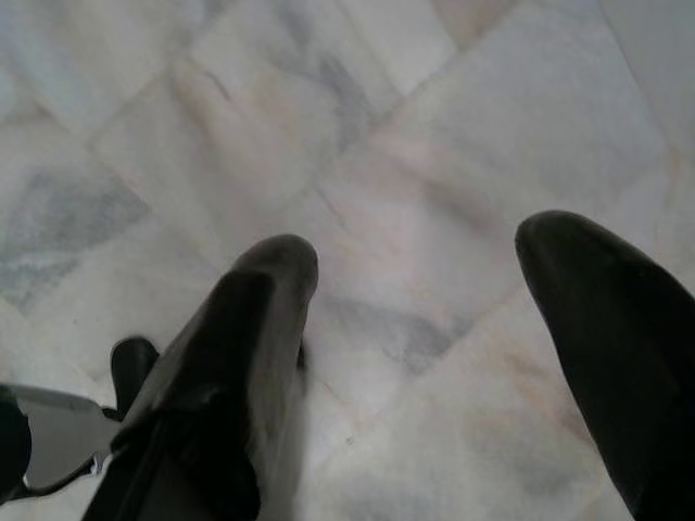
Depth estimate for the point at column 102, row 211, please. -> 63.6 cm
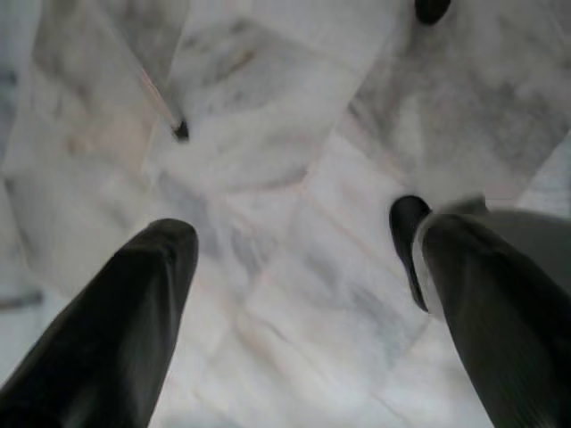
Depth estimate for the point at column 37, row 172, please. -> 81.1 cm
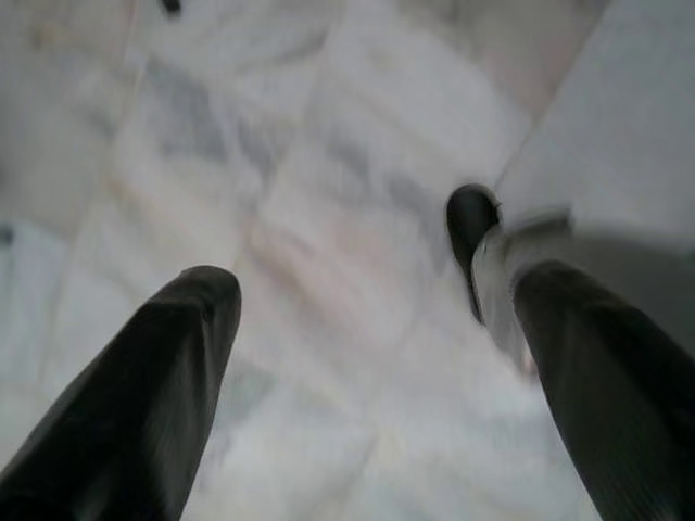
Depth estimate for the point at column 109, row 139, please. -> 69.0 cm
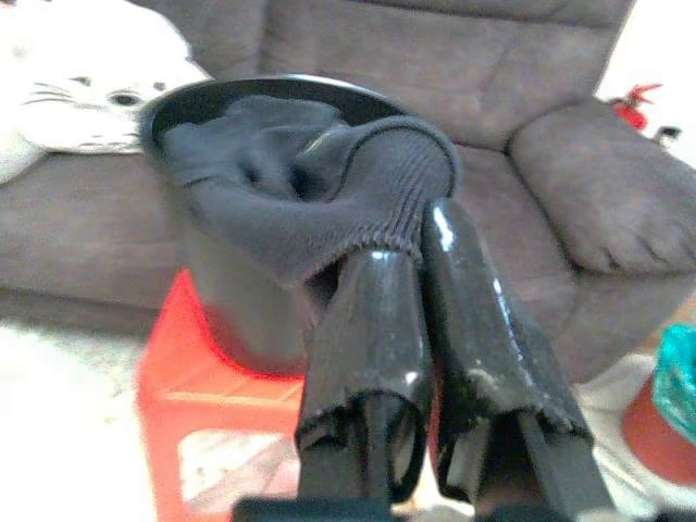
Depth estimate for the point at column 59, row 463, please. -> 85.2 cm
